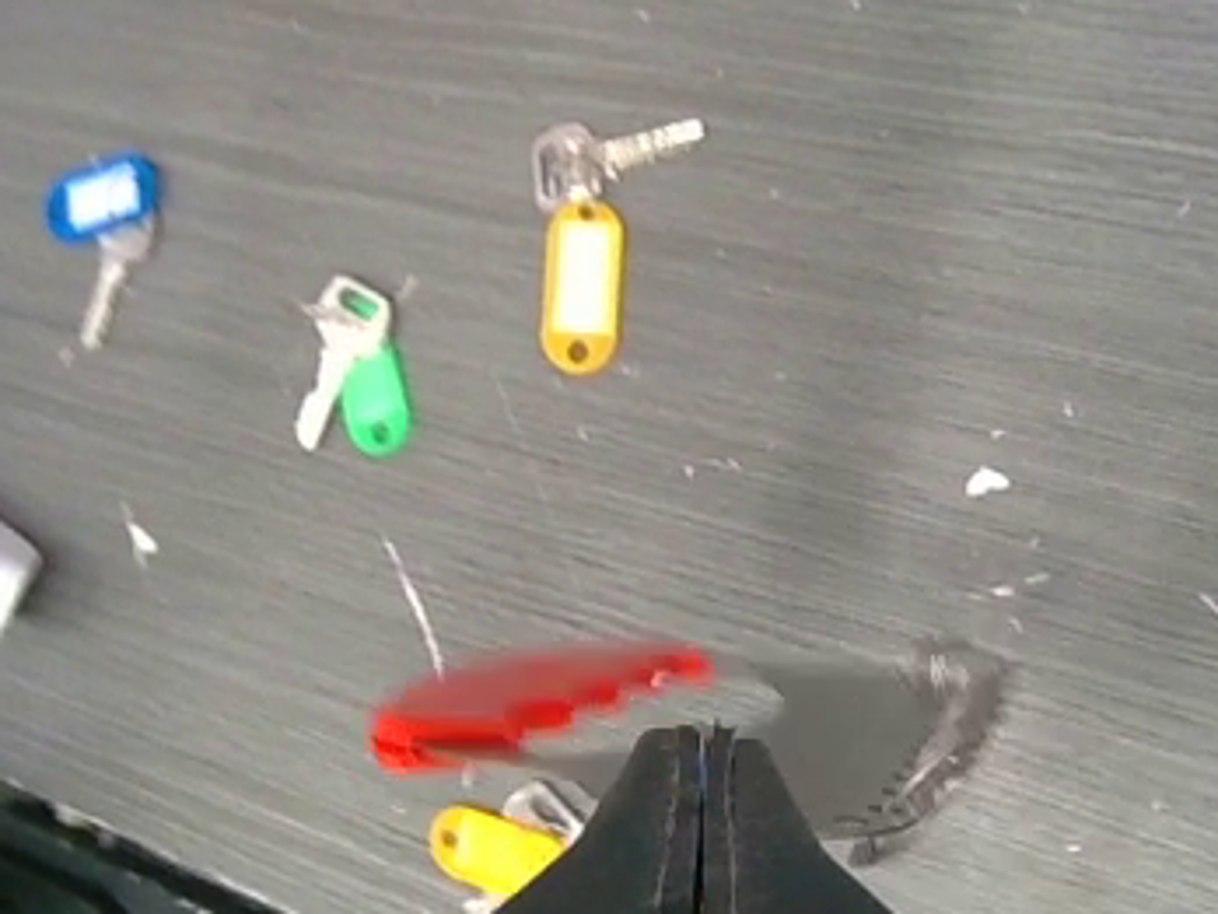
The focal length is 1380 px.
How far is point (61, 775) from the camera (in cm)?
47.3
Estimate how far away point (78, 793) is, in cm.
47.0
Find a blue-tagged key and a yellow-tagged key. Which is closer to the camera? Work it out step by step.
Blue-tagged key: pixel (99, 201), depth ≈ 44.7 cm
Yellow-tagged key: pixel (582, 302), depth ≈ 38.8 cm
Depths: 38.8 < 44.7
Closer to the camera: yellow-tagged key
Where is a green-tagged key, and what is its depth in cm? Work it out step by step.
Location: (365, 383)
Edge pixels: (352, 440), (367, 290)
Size in pixels = √((367 - 352)² + (440 - 290)²) = 151 px
Physical size ≈ 4.6 cm
Depth = focal length × physical size / size in pixels = 1380 × 4.6 / 151 = 42.0 cm
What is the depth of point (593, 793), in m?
0.401
